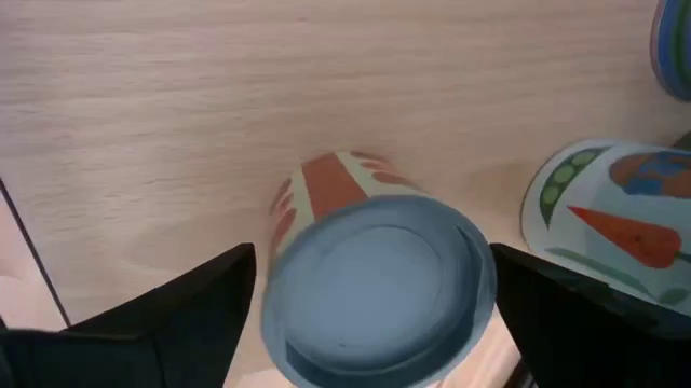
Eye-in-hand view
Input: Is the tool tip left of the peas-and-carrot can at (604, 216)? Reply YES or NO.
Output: YES
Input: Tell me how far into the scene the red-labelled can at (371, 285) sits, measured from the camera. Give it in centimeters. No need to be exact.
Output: 10
